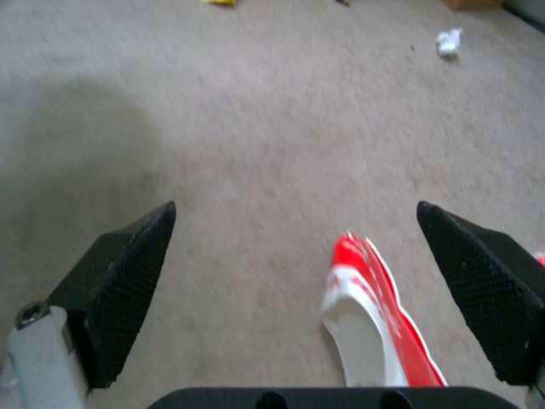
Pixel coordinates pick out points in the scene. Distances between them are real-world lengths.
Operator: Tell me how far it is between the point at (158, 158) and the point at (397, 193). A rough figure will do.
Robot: 284 millimeters
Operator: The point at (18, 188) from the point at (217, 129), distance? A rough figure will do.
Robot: 199 millimeters
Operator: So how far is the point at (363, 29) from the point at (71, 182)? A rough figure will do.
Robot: 520 millimeters
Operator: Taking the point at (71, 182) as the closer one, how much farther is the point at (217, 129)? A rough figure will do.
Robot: 64 millimeters
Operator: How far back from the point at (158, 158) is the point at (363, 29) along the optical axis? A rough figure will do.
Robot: 237 millimeters
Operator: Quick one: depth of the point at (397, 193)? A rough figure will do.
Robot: 344 millimeters
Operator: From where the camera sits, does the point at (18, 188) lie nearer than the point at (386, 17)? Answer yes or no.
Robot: yes
